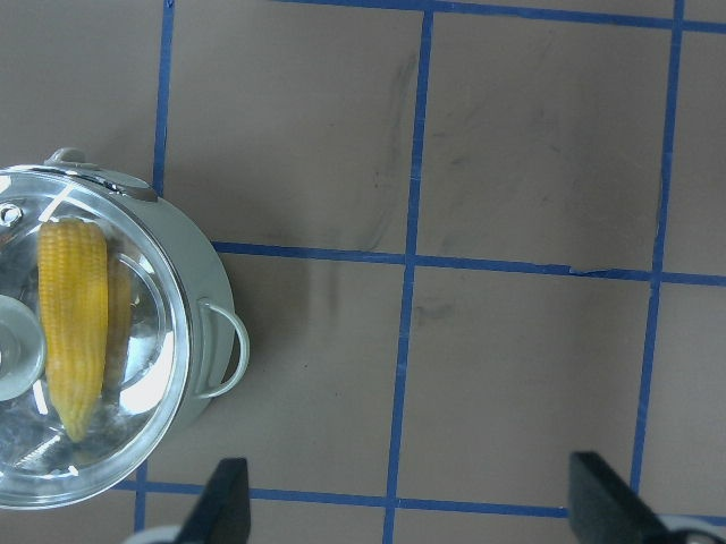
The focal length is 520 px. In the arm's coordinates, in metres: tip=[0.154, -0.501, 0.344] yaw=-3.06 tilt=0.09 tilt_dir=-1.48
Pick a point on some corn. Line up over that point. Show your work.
Corn: pixel (69, 316)
Spot straight below the gripper: (380, 332)
Gap right in the image: about -0.238 m
Gap up in the image: about 0.027 m
Image right, in the arm's axes = (cos(yaw), sin(yaw)) = (cos(-3.06), sin(-3.06)) = (-0.997, -0.082)
Image up, in the arm's axes = (-sin(yaw), cos(yaw)) = (0.082, -0.997)
Move = gap right * image right + gap up * image up = -0.238 * (-0.997, -0.082) + 0.027 * (0.082, -0.997) = (0.239, -0.007) m
Goal = tip + move = (0.154, -0.501) + (0.239, -0.007) = (0.393, -0.508) m
Length of the move = sqrt(0.239^2 + (-0.007)^2) = 0.239 m
Lined up already (within 0.02 m)? 0.239 >= 0.02, so no
